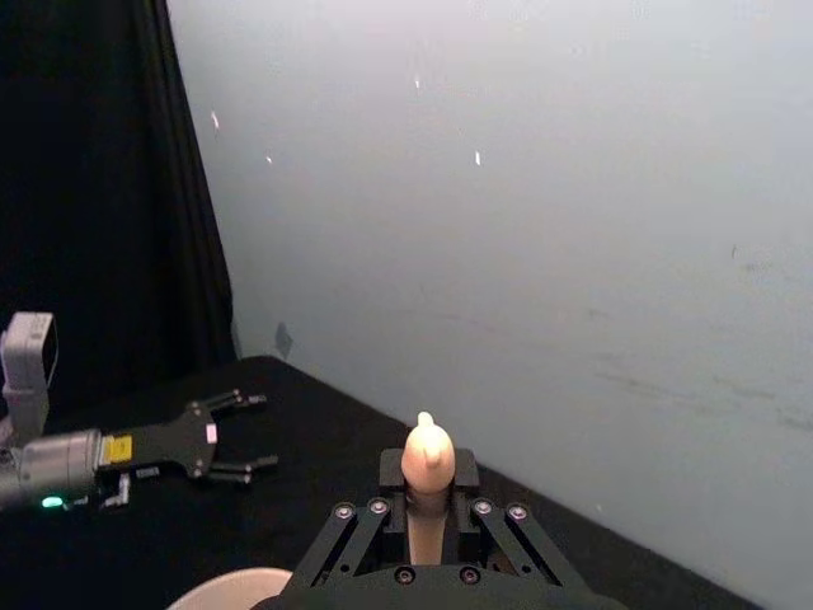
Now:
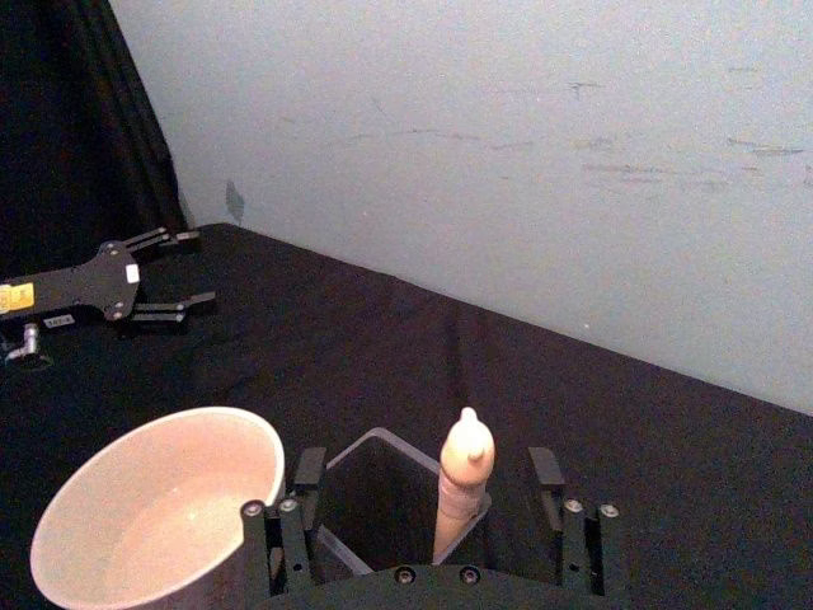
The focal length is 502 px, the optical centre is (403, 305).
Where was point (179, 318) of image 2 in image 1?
[247, 479]
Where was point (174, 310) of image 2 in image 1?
[243, 471]
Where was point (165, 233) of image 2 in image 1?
[239, 395]
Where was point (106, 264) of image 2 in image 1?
[190, 424]
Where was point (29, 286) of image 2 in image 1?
[128, 439]
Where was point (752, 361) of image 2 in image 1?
[751, 567]
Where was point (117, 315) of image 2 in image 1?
[197, 473]
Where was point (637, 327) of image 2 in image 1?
[644, 517]
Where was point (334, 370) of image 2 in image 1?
hidden
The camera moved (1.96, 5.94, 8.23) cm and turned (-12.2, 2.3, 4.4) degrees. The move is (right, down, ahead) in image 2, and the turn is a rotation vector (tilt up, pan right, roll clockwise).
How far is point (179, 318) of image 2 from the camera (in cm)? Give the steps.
Same point in image 1: (247, 479)
Lens distortion: small
With the camera's turn undone = (247, 479) rotated by (12.2, -2.3, -4.4) degrees = (243, 379)
Shift in x = 243 - 179 = 64 px
Pixels from centre = 243 - 403 = -160 px
Depth = (focal length × move right - pixels from centre × move ahead) / shift = (502 × 1.96 - (-160) × 8.23) / 64 = (983.92 - (-1316.8)) / 64 = 2300.72 / 64 = 35.9 cm
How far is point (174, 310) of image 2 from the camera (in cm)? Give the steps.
Same point in image 1: (243, 471)
Lens distortion: small
With the camera's turn undone = (243, 471) rotated by (12.2, -2.3, -4.4) degrees = (238, 372)
Shift in x = 238 - 174 = 64 px
Pixels from centre = 238 - 403 = -165 px
Depth = (focal length × move right - pixels from centre × move ahead) / shift = (502 × 1.96 - (-165) × 8.23) / 64 = (983.92 - (-1357.95)) / 64 = 2341.87 / 64 = 36.6 cm
